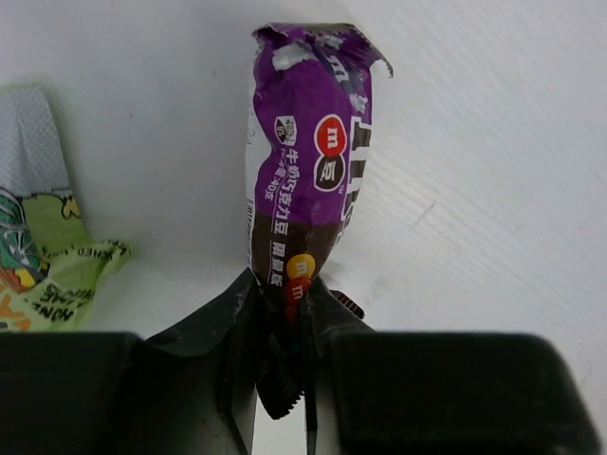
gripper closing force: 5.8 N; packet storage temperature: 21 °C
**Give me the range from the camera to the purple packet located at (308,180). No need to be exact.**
Roughly 99 mm.

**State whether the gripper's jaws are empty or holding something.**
Holding something

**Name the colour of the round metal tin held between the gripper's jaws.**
It isn't a round metal tin; the jaws are holding a purple and brown candy packet.

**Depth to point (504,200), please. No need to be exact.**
Roughly 161 mm.

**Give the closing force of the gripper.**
5.8 N

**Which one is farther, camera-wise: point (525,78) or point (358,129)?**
Point (525,78).

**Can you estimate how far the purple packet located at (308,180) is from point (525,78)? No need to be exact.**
Roughly 109 mm.

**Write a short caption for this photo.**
Gripper holding a candy packet over a white surface

